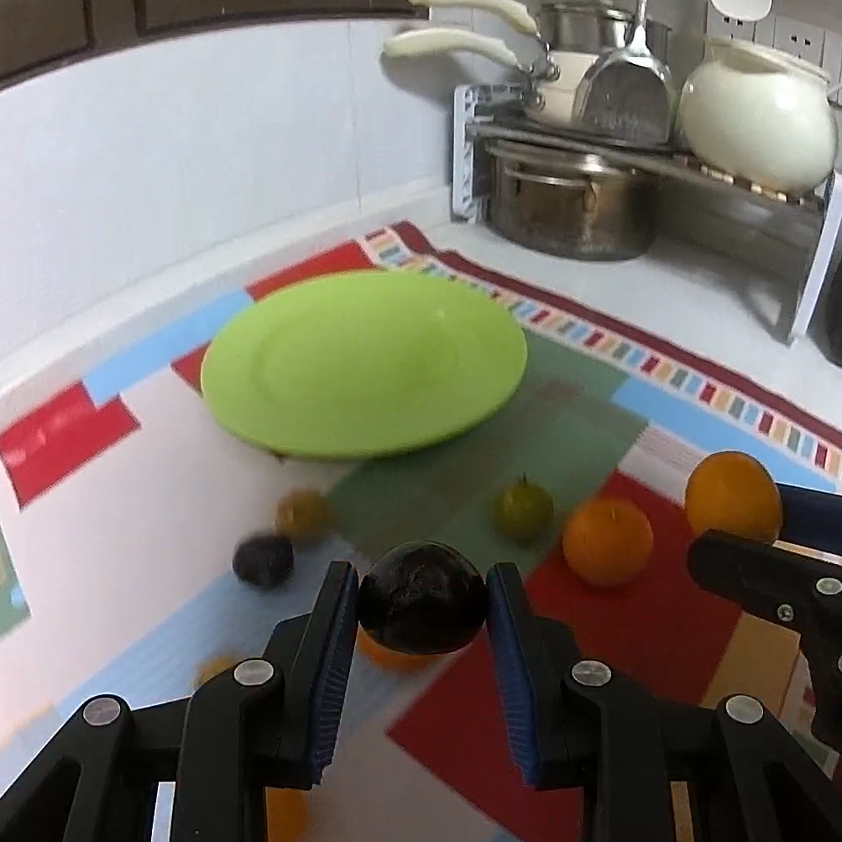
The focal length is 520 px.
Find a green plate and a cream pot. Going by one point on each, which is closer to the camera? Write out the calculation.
Green plate: pixel (364, 363), depth ≈ 35.2 cm
Cream pot: pixel (755, 112), depth ≈ 28.8 cm
Comparison: 28.8 < 35.2
Answer: cream pot
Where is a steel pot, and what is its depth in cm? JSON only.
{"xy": [555, 203], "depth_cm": 45.8}
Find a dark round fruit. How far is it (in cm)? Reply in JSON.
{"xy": [420, 601], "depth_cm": 10.5}
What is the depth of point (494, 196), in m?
0.515
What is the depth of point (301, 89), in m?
0.367
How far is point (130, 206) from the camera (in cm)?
31.6
